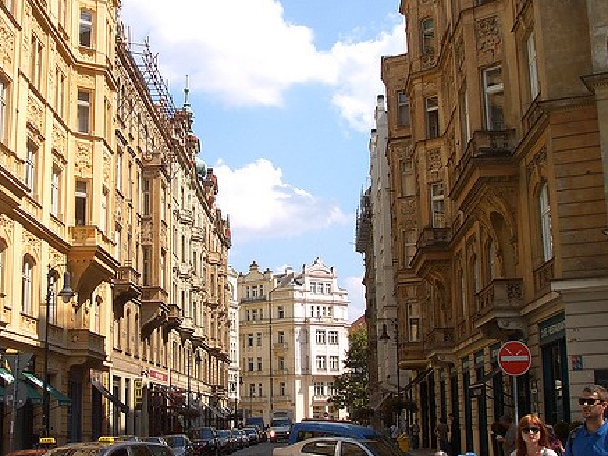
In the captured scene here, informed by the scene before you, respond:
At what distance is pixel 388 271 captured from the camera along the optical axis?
6365 centimetres

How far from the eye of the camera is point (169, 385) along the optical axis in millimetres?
60218

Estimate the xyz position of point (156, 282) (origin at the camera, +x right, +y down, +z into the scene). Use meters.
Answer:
(-8.80, 3.28, 54.37)

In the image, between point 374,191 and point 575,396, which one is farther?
point 374,191

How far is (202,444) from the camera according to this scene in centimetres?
4535

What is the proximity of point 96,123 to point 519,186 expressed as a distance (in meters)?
20.4

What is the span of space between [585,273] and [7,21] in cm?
1894

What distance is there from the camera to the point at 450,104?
120 feet

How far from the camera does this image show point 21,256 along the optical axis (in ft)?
104

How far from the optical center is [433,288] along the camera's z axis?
147 feet

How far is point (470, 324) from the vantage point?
33.3 metres

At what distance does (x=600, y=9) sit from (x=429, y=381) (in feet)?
100

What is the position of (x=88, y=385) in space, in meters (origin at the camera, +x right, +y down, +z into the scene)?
(-9.53, 6.98, 40.17)

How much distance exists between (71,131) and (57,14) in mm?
4841

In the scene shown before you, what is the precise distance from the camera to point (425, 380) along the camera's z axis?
164 feet

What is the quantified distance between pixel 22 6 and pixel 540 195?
1848cm

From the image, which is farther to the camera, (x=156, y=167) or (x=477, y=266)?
(x=156, y=167)

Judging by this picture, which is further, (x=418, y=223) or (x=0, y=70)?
(x=418, y=223)

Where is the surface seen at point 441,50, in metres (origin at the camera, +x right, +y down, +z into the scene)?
(5.41, -6.97, 36.26)

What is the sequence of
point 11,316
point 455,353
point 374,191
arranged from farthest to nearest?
1. point 374,191
2. point 455,353
3. point 11,316

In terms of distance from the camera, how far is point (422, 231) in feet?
133

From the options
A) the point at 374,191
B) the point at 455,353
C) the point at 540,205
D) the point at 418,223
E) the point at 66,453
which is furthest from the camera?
the point at 374,191

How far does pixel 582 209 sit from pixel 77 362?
23.1 metres
